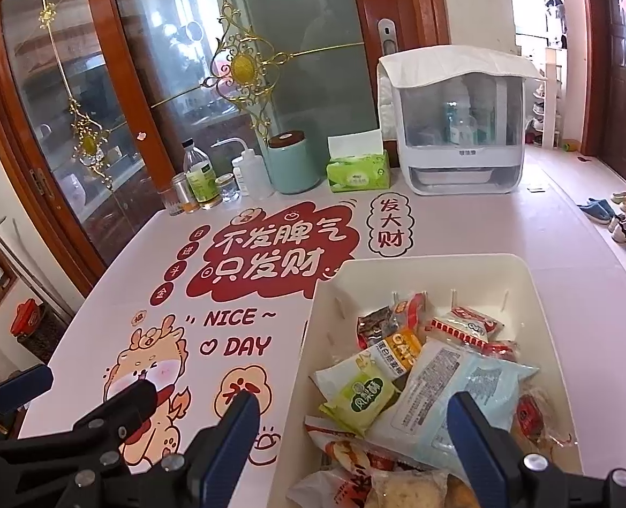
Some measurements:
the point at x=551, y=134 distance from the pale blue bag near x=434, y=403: 3293 mm
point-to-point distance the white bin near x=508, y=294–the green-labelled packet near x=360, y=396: 231 mm
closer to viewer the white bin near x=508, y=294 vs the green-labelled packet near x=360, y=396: the green-labelled packet
